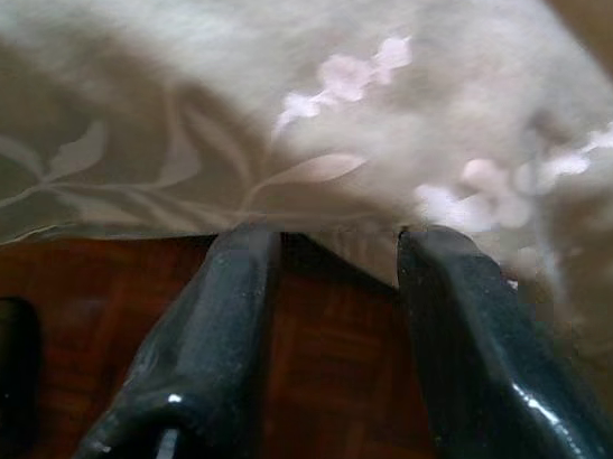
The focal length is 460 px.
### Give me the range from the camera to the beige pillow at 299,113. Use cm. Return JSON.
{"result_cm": 14.1}

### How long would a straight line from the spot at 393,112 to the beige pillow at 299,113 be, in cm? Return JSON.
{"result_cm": 3.0}

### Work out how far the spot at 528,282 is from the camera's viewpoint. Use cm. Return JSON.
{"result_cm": 15.3}

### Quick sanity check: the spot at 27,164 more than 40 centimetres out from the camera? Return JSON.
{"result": false}

